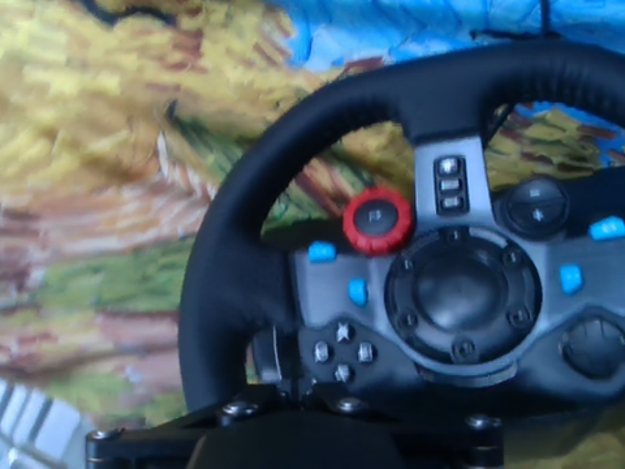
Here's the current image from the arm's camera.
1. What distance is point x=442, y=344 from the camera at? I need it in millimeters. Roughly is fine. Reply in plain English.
Its depth is about 262 mm.
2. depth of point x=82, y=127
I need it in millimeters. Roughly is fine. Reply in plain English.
447 mm from the camera.
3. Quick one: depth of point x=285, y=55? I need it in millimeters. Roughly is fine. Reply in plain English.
About 400 mm.
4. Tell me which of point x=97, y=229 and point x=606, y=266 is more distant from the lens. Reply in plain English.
My answer is point x=97, y=229.
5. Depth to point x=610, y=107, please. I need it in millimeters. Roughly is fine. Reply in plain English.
272 mm.
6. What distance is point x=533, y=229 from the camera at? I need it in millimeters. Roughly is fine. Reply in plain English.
Looks like 269 mm.
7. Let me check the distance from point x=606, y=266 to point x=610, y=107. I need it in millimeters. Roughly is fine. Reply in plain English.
Best guess: 75 mm.
